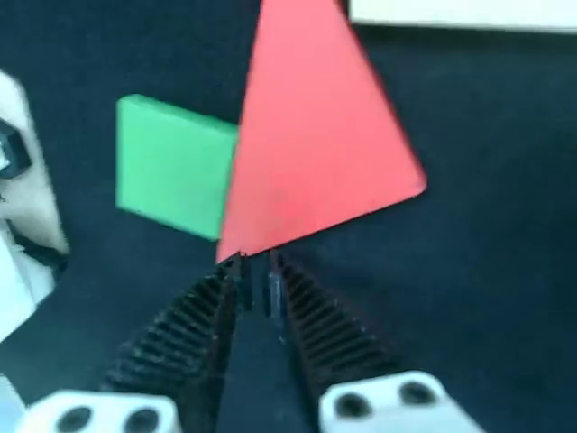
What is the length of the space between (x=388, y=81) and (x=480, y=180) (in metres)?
0.036

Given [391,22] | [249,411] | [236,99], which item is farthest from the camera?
[249,411]

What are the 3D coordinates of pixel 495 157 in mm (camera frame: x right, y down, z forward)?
(55, -14, 106)

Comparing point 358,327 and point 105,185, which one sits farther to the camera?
point 105,185

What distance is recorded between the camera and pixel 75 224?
0.503 ft

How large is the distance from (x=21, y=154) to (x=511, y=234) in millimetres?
163

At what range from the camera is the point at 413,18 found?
0.091 m

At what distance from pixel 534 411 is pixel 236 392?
11.3cm

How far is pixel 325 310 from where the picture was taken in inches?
4.02

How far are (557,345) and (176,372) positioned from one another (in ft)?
0.380

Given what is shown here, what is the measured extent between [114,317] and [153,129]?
0.094 metres

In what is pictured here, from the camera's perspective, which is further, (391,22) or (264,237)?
(264,237)

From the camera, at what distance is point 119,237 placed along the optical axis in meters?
0.151

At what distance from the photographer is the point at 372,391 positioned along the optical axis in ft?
0.249

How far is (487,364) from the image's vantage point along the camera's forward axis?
0.137 m

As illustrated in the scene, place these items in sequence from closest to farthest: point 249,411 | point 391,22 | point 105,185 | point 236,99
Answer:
point 391,22, point 236,99, point 105,185, point 249,411

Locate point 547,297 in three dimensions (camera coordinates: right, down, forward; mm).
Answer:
(78, 26, 121)

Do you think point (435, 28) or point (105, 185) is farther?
point (105, 185)

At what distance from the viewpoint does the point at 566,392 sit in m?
0.135

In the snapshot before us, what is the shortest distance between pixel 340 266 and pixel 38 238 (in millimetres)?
125

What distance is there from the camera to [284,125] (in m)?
0.110

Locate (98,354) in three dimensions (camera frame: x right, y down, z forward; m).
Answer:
(-0.084, 0.066, 0.188)

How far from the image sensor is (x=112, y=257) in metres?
0.157
